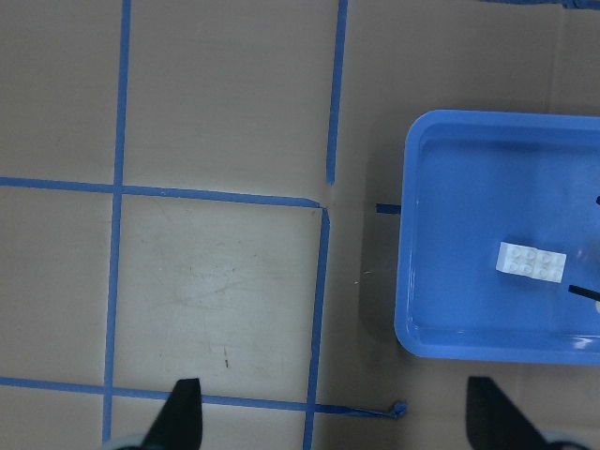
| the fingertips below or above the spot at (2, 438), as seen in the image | above |
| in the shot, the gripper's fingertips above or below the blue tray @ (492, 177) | below |
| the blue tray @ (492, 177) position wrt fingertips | right by 20.0 cm; up by 7.7 cm; forward by 33.4 cm |
